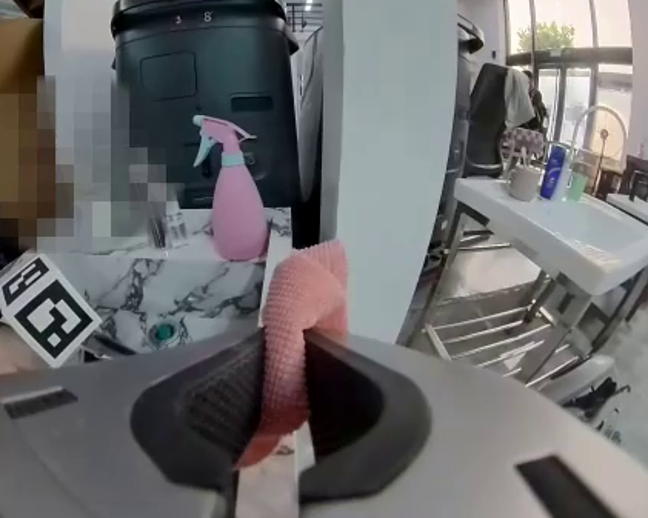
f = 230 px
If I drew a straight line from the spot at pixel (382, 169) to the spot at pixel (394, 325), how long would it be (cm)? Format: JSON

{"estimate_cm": 43.4}

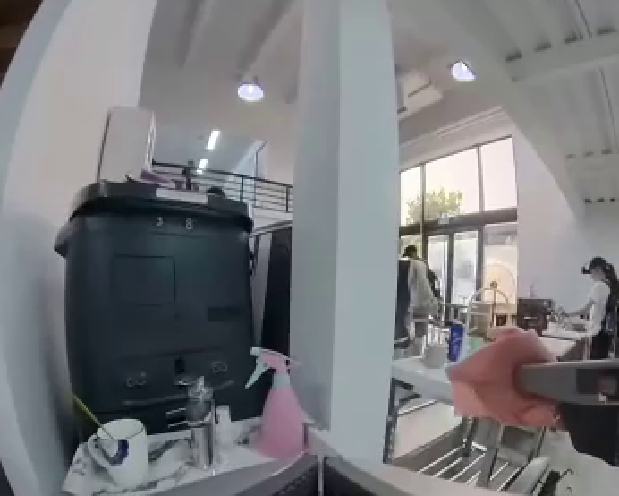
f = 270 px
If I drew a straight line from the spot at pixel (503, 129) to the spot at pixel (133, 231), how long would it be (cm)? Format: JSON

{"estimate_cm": 693.2}

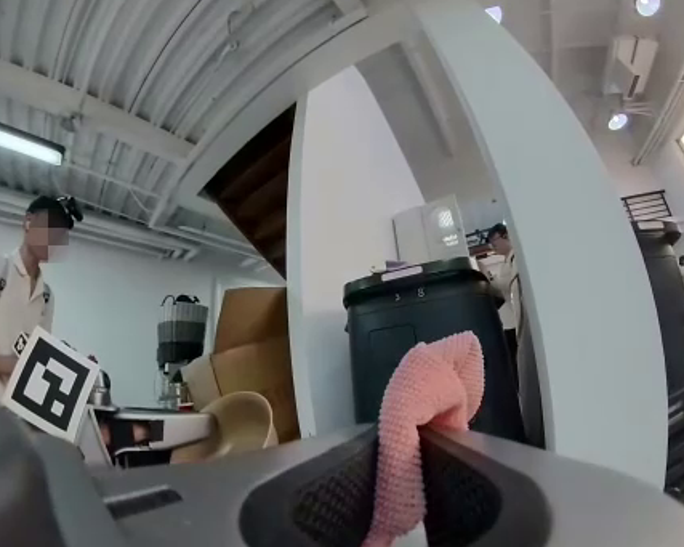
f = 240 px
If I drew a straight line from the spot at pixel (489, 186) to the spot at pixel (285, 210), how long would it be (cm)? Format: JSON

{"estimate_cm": 527.6}

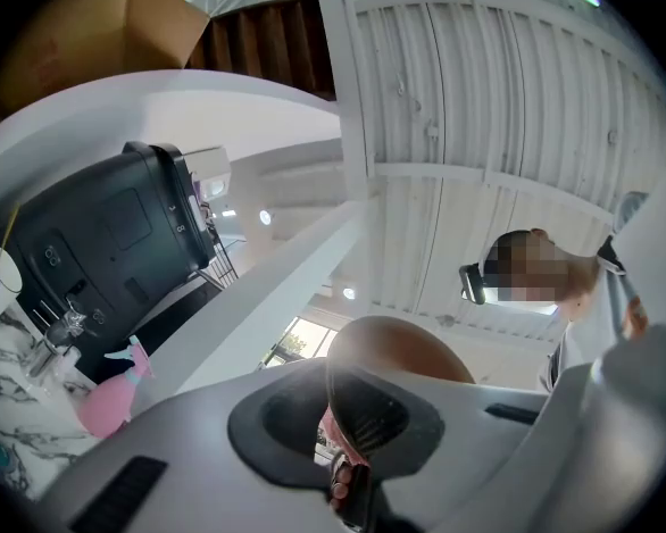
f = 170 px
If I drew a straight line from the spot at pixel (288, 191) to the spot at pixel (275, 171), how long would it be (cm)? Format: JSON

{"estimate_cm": 71.5}

